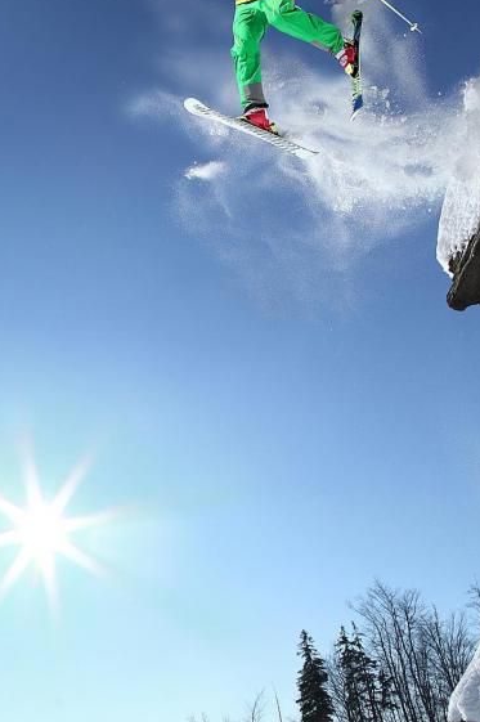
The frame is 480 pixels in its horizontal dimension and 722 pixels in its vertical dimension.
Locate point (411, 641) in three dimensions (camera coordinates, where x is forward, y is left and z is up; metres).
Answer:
(41.70, -11.49, -18.92)

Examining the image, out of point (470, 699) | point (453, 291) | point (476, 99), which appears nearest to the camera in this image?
point (476, 99)

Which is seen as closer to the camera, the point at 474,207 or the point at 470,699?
the point at 474,207

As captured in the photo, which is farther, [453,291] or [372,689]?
[372,689]

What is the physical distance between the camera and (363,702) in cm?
3706

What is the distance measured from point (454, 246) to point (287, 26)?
3.27 m

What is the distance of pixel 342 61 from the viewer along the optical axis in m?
7.55

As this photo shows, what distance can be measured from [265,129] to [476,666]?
8.19 m

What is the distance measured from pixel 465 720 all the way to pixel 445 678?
36.5 meters

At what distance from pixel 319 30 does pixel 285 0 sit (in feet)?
1.99

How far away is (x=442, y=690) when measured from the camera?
41192mm

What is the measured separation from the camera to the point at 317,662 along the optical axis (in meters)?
33.4

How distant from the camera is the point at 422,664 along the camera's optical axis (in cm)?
4091

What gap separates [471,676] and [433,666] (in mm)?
36944

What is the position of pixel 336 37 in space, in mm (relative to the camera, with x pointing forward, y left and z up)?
(7443, -1157, 3918)

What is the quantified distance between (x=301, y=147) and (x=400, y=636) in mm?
41279

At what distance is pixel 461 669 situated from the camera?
136 feet

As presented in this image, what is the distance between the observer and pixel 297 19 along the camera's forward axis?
23.6 feet

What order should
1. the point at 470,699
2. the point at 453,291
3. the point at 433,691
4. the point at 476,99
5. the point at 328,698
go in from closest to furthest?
the point at 476,99
the point at 453,291
the point at 470,699
the point at 328,698
the point at 433,691

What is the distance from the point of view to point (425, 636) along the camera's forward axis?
139ft

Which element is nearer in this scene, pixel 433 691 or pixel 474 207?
pixel 474 207

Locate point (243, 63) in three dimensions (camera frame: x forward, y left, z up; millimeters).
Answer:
(7625, -37, 3721)

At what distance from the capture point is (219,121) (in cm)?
798
